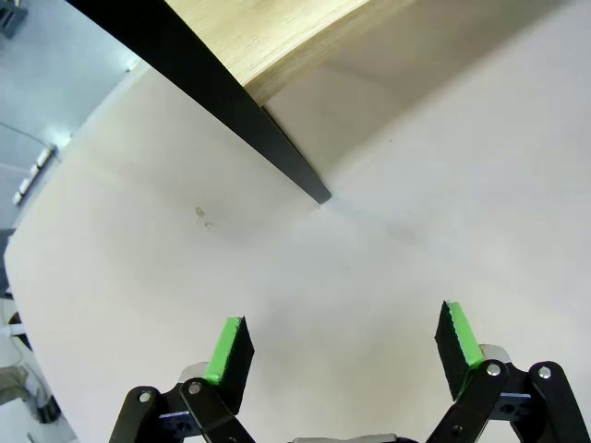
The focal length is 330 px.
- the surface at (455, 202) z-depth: 0.227 meters
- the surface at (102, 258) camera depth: 0.297 meters
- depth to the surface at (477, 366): 0.084 meters
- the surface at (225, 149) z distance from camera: 0.274 meters
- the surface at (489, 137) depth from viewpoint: 0.224 meters
